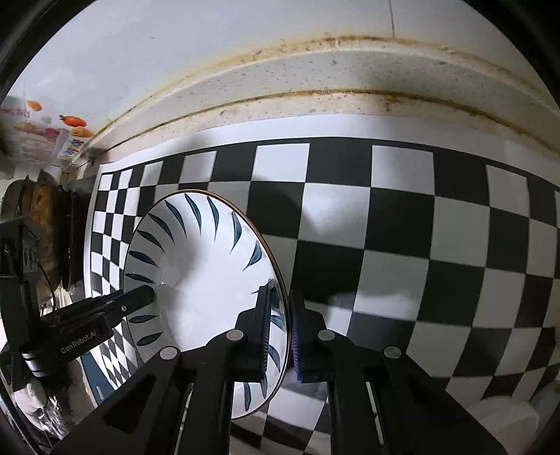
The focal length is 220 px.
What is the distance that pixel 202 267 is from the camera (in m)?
0.162

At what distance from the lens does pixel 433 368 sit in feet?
0.313

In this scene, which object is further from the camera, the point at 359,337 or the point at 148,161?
the point at 148,161

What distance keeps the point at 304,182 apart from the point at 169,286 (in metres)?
0.151

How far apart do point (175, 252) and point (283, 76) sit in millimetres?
171

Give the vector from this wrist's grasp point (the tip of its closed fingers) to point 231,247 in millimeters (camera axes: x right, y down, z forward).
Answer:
(-33, -30, 18)

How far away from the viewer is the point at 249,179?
161 mm

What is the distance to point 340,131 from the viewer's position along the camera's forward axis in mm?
132

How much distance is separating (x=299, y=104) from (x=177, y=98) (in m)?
0.130

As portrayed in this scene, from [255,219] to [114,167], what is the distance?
1.073 ft

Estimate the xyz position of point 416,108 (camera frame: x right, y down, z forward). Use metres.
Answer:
(0.098, -0.092, 0.108)

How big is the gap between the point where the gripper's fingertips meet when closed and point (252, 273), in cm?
2.6

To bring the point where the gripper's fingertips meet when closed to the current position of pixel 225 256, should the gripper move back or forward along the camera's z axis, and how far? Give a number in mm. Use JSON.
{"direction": "forward", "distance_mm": 21}

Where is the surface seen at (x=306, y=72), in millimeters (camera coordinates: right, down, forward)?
(20, -120, 122)

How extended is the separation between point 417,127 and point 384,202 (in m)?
0.061

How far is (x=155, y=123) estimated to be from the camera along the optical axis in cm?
22.5

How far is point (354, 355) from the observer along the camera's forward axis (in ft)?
0.207

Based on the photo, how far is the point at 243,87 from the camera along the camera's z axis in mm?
149

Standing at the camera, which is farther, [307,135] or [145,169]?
[145,169]

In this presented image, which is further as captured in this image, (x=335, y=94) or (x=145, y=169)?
(x=145, y=169)

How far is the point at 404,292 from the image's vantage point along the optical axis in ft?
0.364

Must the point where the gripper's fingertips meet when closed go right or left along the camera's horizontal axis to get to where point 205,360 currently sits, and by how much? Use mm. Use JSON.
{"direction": "left", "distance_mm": 25}

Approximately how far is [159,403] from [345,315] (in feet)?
0.376

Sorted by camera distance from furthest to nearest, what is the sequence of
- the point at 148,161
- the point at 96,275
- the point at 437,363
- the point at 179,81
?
the point at 96,275 > the point at 148,161 > the point at 179,81 > the point at 437,363

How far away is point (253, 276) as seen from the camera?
0.465ft

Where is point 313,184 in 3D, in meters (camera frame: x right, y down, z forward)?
(0.023, -0.036, 0.139)

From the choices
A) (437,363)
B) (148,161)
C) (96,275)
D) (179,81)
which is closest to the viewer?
(437,363)
